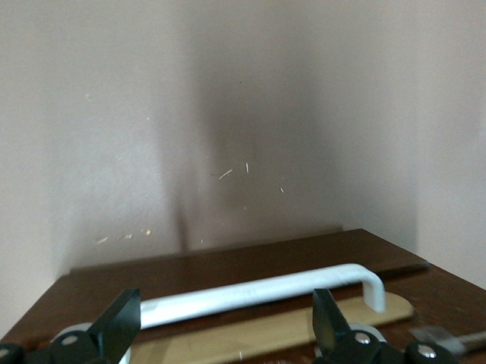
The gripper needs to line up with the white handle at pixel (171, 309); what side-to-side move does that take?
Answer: 3.1 centimetres left
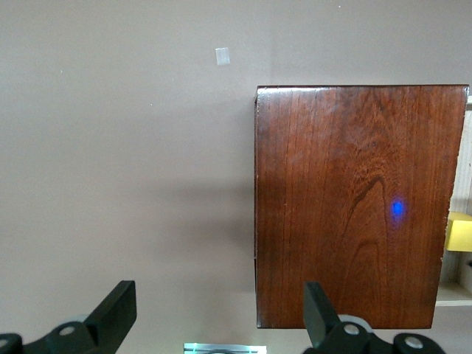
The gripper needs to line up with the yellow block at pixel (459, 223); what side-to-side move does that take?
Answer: 34.3 centimetres right
